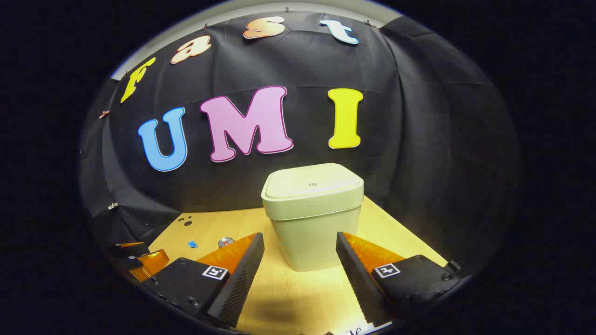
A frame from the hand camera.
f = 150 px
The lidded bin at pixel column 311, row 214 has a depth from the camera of 25 cm.
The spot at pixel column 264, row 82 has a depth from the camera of 46 cm.
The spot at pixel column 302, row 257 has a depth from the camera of 29 cm.
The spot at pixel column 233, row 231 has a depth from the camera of 55 cm.
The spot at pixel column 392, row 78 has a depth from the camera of 48 cm.
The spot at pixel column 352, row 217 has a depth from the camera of 26 cm.
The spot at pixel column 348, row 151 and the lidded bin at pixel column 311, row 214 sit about 47 cm from each other.
